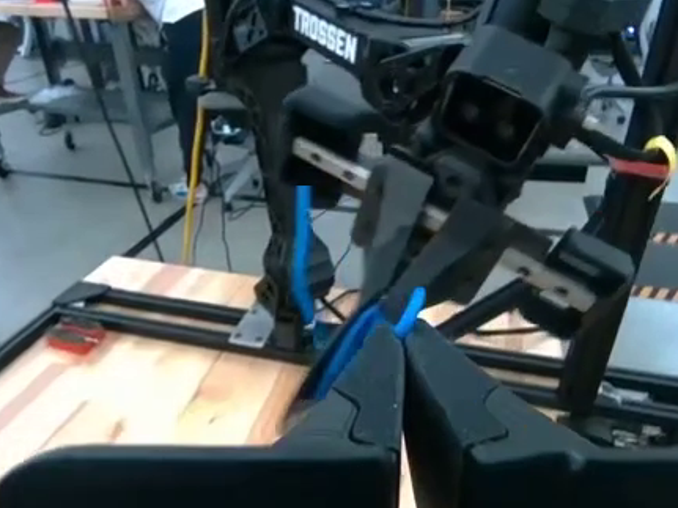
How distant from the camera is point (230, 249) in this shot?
7.419ft

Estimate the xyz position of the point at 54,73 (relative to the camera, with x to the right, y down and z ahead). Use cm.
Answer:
(-175.6, -111.6, 318.6)

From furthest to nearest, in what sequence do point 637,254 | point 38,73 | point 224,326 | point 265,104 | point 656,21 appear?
1. point 38,73
2. point 224,326
3. point 265,104
4. point 637,254
5. point 656,21

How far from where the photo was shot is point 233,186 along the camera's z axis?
8.786 ft

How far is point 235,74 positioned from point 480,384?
510mm

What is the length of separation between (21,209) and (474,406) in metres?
3.050

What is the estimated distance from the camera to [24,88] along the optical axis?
310.2 centimetres

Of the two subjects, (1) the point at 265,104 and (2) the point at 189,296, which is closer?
(1) the point at 265,104

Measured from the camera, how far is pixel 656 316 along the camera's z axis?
5.893 feet

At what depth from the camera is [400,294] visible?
0.214 meters

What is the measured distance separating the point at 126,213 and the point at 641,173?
8.374ft

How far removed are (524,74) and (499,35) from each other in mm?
28

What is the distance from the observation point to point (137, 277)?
832 millimetres

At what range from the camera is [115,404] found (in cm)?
60.9

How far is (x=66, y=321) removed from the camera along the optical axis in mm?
719

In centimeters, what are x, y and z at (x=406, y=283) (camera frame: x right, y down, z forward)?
(2.9, 1.3, 21.8)

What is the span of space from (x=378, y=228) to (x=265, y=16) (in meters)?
0.329

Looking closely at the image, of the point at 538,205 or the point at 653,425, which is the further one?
the point at 538,205

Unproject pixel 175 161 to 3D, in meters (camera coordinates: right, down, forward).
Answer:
(-0.930, -0.528, 2.933)

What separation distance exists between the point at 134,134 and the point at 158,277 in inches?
86.70

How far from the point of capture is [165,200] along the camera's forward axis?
8.991 ft

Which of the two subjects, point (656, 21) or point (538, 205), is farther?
point (538, 205)

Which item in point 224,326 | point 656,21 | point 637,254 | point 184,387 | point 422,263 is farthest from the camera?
point 224,326
